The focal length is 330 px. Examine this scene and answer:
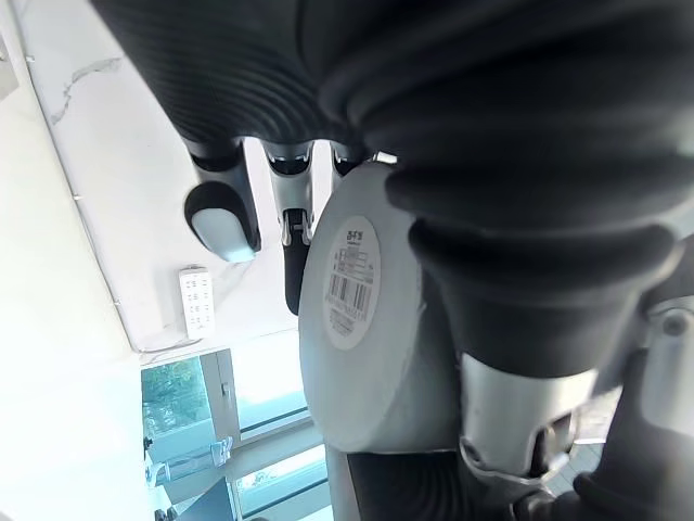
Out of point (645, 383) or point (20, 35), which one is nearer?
point (645, 383)

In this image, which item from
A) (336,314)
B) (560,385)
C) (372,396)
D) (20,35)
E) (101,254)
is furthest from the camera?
(101,254)

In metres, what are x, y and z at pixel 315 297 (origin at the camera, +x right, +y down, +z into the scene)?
(-0.015, 0.010, 0.117)

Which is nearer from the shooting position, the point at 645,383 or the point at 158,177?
the point at 645,383

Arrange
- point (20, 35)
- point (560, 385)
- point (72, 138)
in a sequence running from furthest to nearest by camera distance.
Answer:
point (72, 138) → point (20, 35) → point (560, 385)

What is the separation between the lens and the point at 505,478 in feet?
0.231

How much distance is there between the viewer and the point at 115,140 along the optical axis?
0.566 metres

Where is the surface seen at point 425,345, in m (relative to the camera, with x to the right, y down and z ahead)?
(0.015, 0.017, 0.073)

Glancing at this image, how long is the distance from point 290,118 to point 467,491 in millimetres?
95

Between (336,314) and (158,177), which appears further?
(158,177)

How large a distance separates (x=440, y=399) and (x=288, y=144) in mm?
82

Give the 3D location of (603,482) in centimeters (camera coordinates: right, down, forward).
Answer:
(5.7, 4.9, 7.5)

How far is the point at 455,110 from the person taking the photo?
1.93 inches

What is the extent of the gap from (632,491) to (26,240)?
0.607 m

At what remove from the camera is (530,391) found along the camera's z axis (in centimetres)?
6.2

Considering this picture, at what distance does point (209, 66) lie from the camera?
0.207 ft

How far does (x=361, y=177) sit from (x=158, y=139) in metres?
0.638

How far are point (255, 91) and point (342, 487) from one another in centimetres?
9.9

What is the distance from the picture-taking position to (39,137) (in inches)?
19.70

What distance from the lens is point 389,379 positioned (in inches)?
3.07

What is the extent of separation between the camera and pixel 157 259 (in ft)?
2.296

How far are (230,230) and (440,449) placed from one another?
9.2cm

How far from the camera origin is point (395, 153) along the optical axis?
2.48 inches
